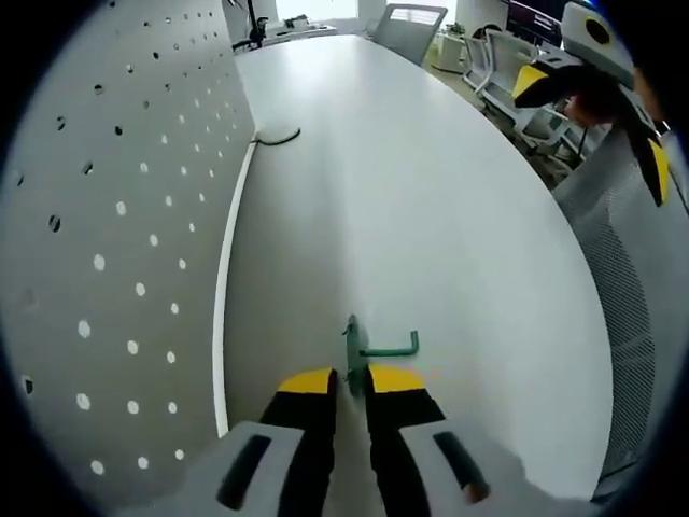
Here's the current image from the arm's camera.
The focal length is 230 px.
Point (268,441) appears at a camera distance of 5.1 cm.
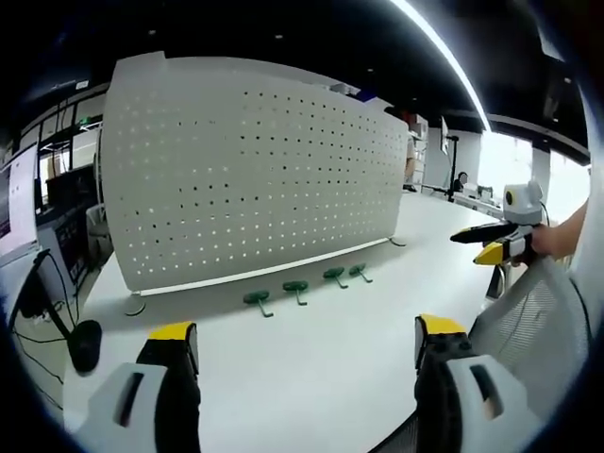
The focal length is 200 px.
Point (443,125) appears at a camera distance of 144.1 cm.
